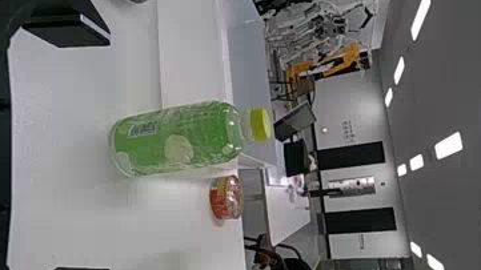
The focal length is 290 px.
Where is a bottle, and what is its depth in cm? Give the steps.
Position in the image: (179, 138)
Opposite edges: (112, 150), (270, 122)
Span in the image = √((270 − 112)² + (150 − 122)²) = 160 px
Actual span ≈ 15.5 cm
Distance from the camera = focal length × actual span / span in the image = 290 × 15.5 / 160 = 28.1 cm
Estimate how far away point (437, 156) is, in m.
5.330
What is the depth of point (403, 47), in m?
6.677
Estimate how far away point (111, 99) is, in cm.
29.6
